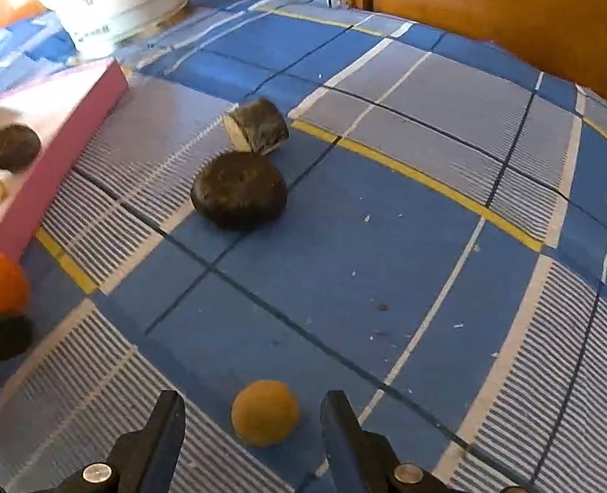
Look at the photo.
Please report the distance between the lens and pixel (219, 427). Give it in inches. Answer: 5.3
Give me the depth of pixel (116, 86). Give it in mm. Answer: 269
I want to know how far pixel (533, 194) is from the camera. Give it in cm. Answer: 19.4
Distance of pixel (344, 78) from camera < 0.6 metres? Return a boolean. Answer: true
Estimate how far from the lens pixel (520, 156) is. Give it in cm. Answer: 21.3
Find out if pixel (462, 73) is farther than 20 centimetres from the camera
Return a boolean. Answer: true
